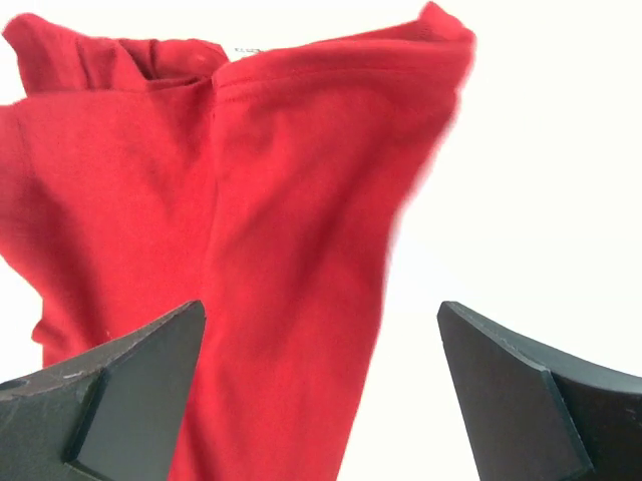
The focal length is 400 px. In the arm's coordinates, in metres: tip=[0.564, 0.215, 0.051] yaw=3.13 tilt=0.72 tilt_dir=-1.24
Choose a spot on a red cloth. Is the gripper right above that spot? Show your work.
Red cloth: at (175, 174)
Going straight down, the gripper lands at: (356, 267)
Gap right in the image ~ -0.107 m
Gap up in the image ~ 0.050 m
Image right, in the arm's axes = (cos(yaw), sin(yaw)) = (cos(3.13), sin(3.13)) = (-1.000, 0.012)
Image up, in the arm's axes = (-sin(yaw), cos(yaw)) = (-0.012, -1.000)
Move = gap right * image right + gap up * image up = -0.107 * (-1.000, 0.012) + 0.050 * (-0.012, -1.000) = (0.106, -0.051) m
New position = tip + move = (0.564, 0.215) + (0.106, -0.051) = (0.670, 0.164) m
Distance to move = sqrt(0.106**2 + (-0.051)**2) = 0.118 m
Lined up (within 0.02 m)? 0.118 >= 0.02, so no
